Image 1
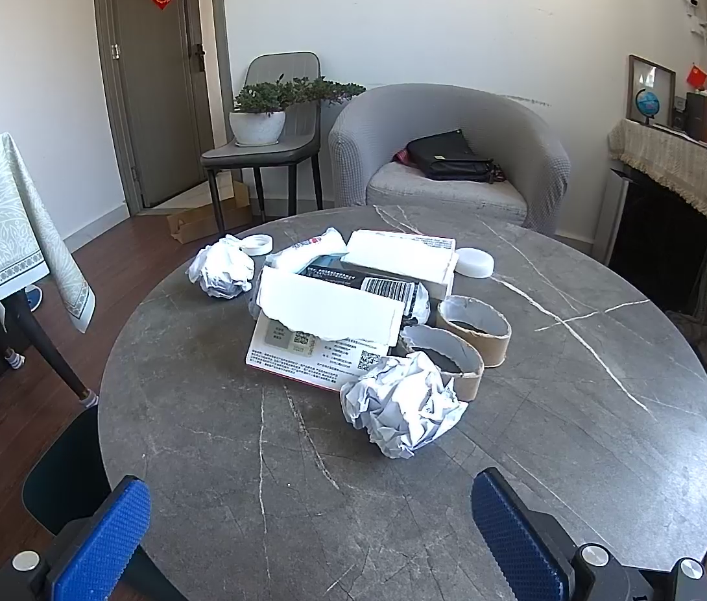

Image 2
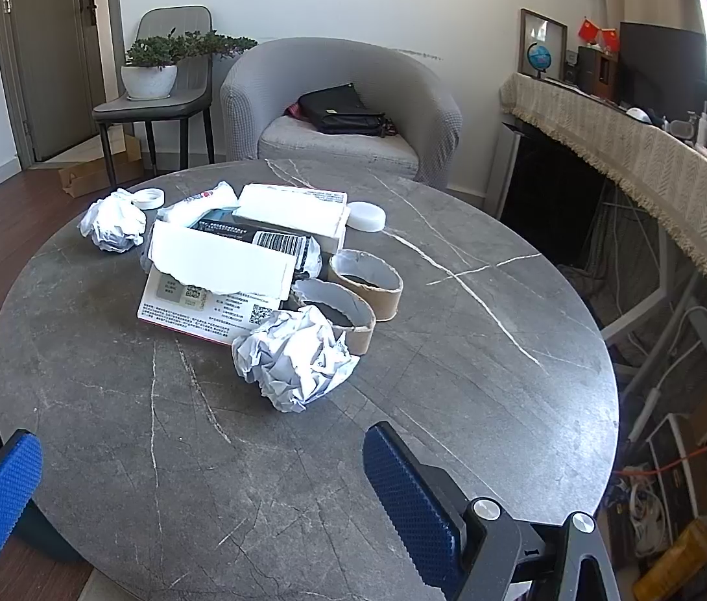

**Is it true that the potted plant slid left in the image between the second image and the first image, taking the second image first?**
no

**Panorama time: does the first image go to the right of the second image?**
no

